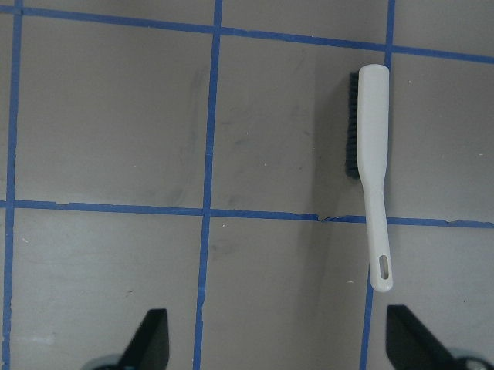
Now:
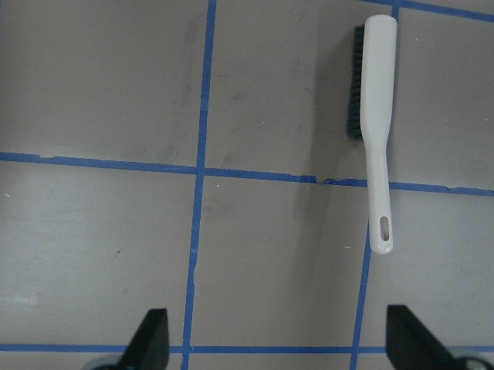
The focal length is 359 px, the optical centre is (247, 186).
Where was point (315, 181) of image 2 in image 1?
[316, 219]
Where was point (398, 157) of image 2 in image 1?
[397, 194]
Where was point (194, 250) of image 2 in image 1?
[202, 288]
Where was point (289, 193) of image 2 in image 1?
[292, 231]
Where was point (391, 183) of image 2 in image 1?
[391, 219]
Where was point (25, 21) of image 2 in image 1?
[42, 79]
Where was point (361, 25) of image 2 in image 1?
[356, 73]
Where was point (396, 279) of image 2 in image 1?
hidden
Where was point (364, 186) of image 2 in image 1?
[364, 222]
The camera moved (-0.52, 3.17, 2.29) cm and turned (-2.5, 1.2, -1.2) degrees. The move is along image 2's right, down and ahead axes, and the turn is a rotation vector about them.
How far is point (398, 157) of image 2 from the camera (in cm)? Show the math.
Same point in image 1: (397, 194)
Lens distortion: small
With the camera's turn undone = (397, 194) rotated by (2.5, -1.2, 1.2) degrees = (388, 181)
Disparity in y = 181 - 157 = 24 px
Pixels from centre = 181 - 186 = -5 px
Depth = (focal length · move down - pixels from centre · move ahead) / disparity = (359 · 3.17 - (-5) · 2.29) / 24 = (1138.03 - (-11.45)) / 24 = 1149.48 / 24 = 47.9 cm
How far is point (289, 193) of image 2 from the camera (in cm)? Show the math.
Same point in image 1: (292, 231)
Lens distortion: small
With the camera's turn undone = (292, 231) rotated by (2.5, -1.2, 1.2) degrees = (283, 216)
Disparity in y = 216 - 193 = 23 px
Pixels from centre = 216 - 186 = 30 px
Depth = (focal length · move down - pixels from centre · move ahead) / disparity = (359 · 3.17 - 30 · 2.29) / 23 = (1138.03 - 68.7) / 23 = 1069.33 / 23 = 46.5 cm
